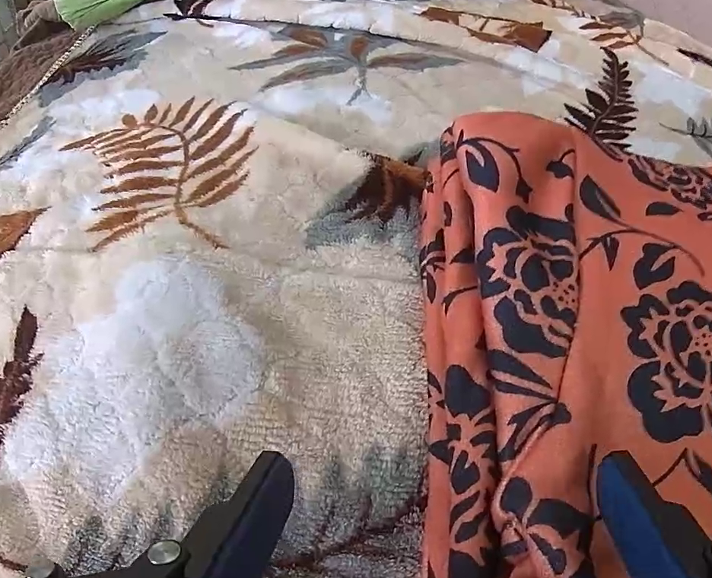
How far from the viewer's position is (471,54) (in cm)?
34.6

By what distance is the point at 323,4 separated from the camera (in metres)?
0.37

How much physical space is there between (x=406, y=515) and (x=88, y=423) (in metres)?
0.13

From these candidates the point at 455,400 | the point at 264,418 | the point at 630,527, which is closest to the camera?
the point at 630,527

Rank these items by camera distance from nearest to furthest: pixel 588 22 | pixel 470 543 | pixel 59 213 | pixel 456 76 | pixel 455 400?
pixel 470 543
pixel 455 400
pixel 59 213
pixel 456 76
pixel 588 22

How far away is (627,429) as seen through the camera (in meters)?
0.12

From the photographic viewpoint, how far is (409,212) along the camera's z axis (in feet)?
0.77

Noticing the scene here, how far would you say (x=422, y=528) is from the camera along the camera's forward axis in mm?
144

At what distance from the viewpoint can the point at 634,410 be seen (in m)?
0.12

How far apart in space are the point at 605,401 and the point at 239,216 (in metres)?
0.18

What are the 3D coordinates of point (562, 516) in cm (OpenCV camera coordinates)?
(5.0, 5.6, 9.7)

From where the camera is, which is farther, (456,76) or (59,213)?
(456,76)

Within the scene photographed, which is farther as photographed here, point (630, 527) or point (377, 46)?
point (377, 46)

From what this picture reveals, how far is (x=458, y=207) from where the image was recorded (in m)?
0.18

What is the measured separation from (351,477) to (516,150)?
0.14m

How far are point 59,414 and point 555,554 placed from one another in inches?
7.58

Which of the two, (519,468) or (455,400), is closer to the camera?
(519,468)

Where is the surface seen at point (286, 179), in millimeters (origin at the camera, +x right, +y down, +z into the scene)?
(-38, -58, 244)

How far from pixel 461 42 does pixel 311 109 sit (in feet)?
0.50

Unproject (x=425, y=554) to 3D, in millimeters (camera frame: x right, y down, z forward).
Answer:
(20, 87, 134)

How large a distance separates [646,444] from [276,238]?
6.91 inches

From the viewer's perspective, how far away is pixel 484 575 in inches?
3.93

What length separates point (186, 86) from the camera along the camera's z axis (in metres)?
0.32
